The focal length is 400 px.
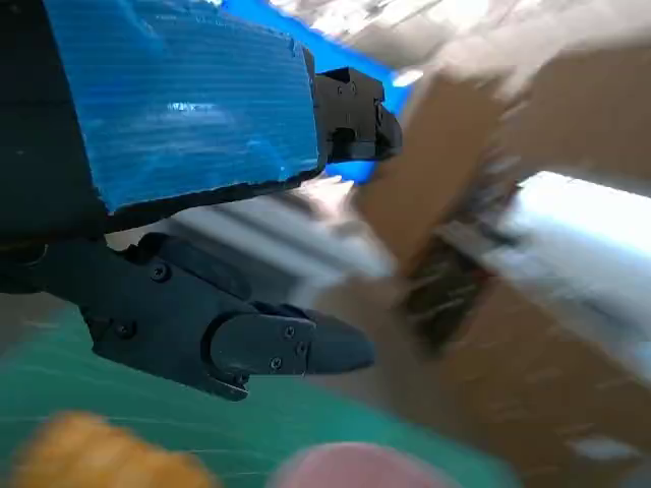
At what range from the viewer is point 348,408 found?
1.584ft

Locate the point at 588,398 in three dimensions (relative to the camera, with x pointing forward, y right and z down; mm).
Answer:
(1545, 1034, 593)

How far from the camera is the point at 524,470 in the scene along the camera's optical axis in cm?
163.7

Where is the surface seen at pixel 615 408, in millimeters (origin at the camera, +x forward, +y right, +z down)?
(1448, 1070, 593)

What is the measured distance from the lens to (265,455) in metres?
0.351

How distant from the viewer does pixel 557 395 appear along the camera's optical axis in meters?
1.654

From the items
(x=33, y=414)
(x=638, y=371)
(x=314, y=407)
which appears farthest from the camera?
(x=638, y=371)

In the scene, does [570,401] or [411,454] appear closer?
[411,454]

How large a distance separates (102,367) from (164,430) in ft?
0.261

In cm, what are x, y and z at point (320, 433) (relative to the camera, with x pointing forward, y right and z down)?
(41.6, -0.3, 19.6)

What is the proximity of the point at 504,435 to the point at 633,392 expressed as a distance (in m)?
0.574

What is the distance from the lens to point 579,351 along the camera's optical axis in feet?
5.453

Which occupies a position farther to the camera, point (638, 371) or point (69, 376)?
point (638, 371)

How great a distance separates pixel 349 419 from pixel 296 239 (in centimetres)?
34.8

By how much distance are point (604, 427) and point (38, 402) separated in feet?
5.862

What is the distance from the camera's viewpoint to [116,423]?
303mm

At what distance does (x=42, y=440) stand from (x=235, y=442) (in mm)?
146

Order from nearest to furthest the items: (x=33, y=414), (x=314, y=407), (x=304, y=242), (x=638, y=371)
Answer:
(x=33, y=414)
(x=314, y=407)
(x=304, y=242)
(x=638, y=371)

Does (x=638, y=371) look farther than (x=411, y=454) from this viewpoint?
Yes

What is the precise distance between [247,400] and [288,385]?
0.222 feet

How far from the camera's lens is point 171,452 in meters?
0.306

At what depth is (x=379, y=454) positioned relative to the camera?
11.04 inches

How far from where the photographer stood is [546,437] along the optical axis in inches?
63.64
